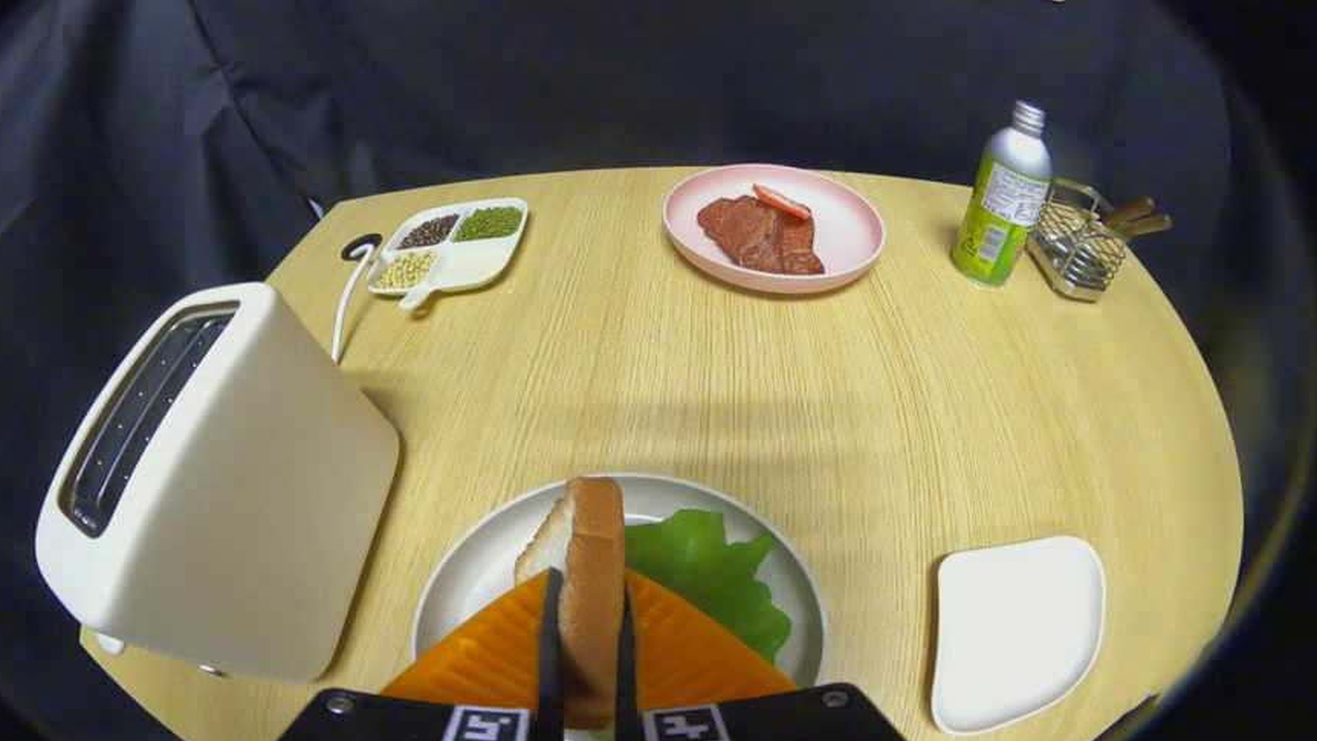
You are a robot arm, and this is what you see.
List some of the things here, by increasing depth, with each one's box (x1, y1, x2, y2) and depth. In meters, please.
white toaster: [35, 283, 400, 681]; 0.162 m
red meat slice: [697, 197, 824, 275]; 0.393 m
pink plate: [662, 163, 886, 293]; 0.415 m
white divided dish: [367, 197, 529, 312]; 0.453 m

